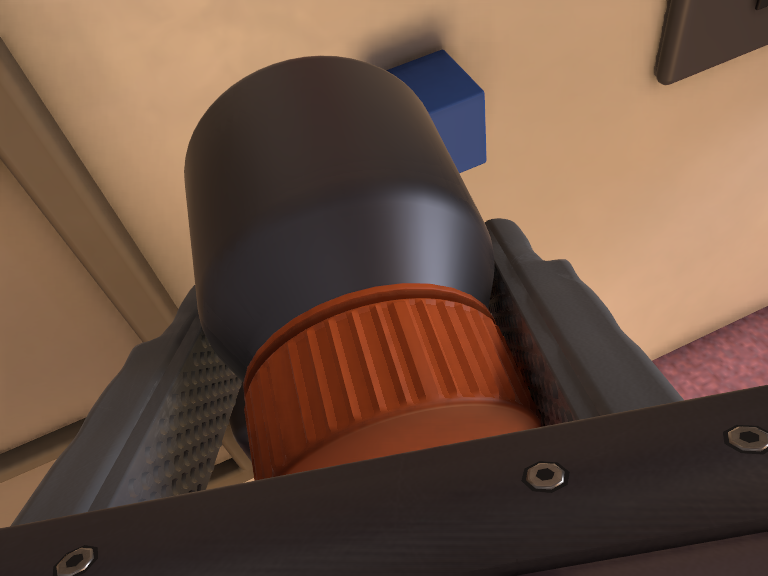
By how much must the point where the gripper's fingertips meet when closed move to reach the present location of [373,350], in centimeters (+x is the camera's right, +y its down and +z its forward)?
(0.5, 1.1, -7.7)

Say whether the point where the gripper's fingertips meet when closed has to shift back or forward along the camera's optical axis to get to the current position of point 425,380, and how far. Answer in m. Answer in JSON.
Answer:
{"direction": "back", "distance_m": 0.082}

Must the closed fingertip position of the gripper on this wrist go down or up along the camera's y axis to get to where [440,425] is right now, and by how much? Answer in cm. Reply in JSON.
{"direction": "down", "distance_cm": 2.3}

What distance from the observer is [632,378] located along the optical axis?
0.097 metres

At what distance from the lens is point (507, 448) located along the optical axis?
72mm

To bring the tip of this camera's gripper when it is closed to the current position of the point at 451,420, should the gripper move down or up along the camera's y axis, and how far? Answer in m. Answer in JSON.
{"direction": "down", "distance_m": 0.022}

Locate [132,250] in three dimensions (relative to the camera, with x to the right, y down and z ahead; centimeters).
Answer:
(-13.9, -2.1, 36.2)

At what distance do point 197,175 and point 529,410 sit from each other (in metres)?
0.089

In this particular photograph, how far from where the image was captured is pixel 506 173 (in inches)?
18.50

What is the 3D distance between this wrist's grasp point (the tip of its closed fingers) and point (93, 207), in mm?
199

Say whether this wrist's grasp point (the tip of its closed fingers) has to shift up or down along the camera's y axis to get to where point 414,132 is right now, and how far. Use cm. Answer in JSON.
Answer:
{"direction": "up", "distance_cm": 3.4}

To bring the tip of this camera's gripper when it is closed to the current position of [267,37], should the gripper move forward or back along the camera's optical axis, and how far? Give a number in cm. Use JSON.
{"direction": "forward", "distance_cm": 14.4}

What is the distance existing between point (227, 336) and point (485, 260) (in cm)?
5.6

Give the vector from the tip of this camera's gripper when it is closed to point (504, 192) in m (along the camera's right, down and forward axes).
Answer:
(0.096, -0.070, 0.298)

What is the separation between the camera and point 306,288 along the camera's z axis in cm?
12.0

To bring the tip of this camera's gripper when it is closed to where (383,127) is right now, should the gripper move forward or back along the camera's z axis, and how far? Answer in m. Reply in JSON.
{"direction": "back", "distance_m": 0.048}

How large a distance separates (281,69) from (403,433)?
0.089 meters

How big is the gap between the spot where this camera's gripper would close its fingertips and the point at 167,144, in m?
0.210

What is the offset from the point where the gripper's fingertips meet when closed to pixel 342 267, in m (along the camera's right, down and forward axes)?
(-0.001, -0.004, -0.066)

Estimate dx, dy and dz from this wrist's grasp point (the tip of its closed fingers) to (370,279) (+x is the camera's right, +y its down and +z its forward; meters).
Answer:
(0.004, -0.001, -0.066)
